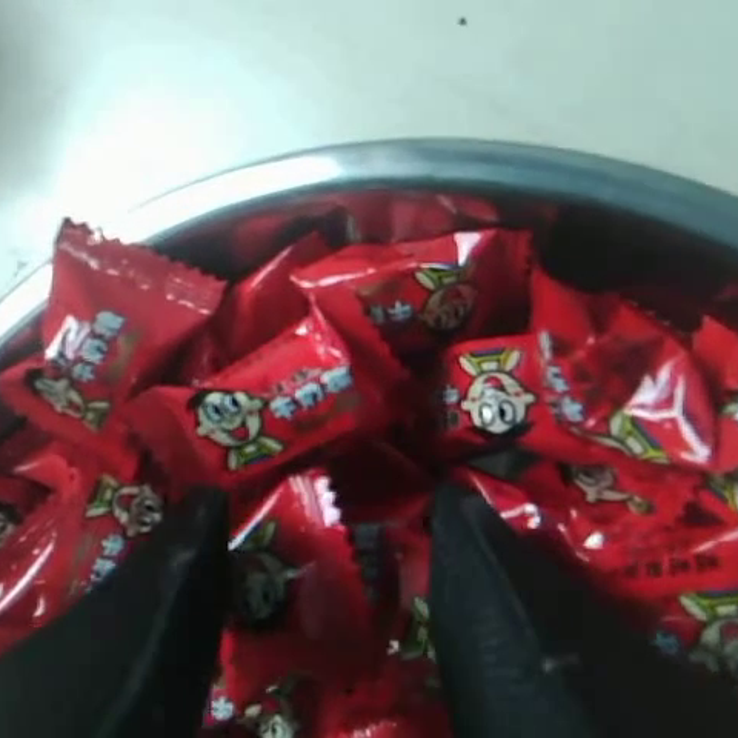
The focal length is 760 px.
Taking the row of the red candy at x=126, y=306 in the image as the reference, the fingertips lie below it.
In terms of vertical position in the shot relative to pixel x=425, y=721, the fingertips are further up.
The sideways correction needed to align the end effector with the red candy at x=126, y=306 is 36 mm left.
